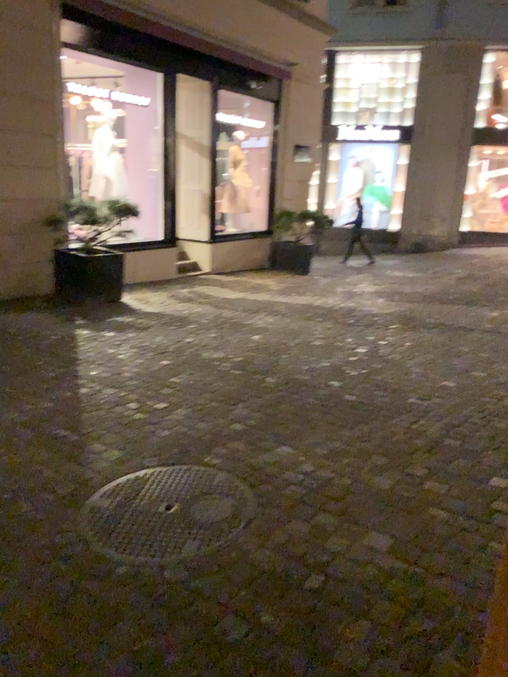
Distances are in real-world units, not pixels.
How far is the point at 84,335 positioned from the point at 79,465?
7.63 feet

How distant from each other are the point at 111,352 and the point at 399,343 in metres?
2.37

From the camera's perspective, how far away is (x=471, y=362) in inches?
168

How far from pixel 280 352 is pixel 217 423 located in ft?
4.75

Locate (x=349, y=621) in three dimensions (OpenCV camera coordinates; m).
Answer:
(0.28, 0.86, 1.65)

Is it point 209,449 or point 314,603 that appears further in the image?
point 209,449

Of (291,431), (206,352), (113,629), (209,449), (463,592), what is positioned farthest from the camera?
(206,352)

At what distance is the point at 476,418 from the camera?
3.24 meters

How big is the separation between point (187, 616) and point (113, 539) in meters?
0.49

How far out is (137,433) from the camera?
292 centimetres

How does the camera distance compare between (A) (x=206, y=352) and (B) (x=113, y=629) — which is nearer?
(B) (x=113, y=629)

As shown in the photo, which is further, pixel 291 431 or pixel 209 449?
pixel 291 431

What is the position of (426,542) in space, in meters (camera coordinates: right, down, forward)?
(0.63, 0.77, 2.03)

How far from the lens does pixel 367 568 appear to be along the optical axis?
187 centimetres

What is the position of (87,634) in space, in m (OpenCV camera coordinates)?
(-0.48, 0.88, 1.62)

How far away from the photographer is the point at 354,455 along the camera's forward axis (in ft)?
8.93

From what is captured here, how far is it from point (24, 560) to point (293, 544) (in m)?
0.94

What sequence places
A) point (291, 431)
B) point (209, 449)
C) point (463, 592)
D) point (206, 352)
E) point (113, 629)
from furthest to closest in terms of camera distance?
point (206, 352) > point (291, 431) > point (209, 449) > point (463, 592) > point (113, 629)

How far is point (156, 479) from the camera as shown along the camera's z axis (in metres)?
2.46

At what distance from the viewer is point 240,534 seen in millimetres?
2057

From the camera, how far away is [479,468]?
2.63 metres

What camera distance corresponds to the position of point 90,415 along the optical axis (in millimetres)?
3148

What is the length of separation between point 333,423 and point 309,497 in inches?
33.1
